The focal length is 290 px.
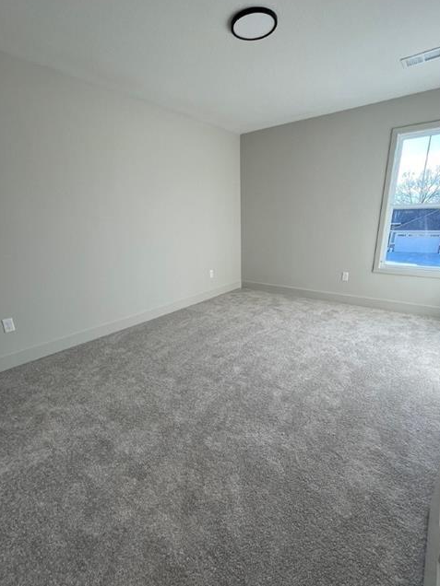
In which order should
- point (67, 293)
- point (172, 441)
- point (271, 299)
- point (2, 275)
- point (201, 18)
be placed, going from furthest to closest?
point (271, 299)
point (67, 293)
point (2, 275)
point (201, 18)
point (172, 441)

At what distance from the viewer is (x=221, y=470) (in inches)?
56.3

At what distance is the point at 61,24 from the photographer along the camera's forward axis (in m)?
2.00

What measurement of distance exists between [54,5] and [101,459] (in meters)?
2.66

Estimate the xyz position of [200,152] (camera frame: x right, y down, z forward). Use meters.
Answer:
(-0.26, -1.86, 4.02)

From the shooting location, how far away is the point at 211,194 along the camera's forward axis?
4275 millimetres

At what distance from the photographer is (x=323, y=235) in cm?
416

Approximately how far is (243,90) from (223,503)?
11.5 feet

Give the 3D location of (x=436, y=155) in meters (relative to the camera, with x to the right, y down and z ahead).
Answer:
(2.39, -1.50, 3.32)

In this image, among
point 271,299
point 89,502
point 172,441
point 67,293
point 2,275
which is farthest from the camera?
point 271,299

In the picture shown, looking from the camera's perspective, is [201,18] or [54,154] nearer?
[201,18]

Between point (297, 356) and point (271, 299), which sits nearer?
point (297, 356)

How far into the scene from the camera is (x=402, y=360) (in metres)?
2.50

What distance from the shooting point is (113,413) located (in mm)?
1889

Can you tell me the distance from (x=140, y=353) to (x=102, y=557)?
1.77m

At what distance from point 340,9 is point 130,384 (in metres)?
2.90

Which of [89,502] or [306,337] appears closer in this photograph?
[89,502]

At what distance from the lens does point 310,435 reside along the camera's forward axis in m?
1.66

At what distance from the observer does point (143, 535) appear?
112cm

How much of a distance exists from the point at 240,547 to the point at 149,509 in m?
0.43

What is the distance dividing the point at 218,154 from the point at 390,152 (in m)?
2.19

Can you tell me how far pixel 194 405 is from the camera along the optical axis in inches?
76.6

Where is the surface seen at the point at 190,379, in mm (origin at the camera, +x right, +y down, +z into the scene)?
(-237, 704, 2273)
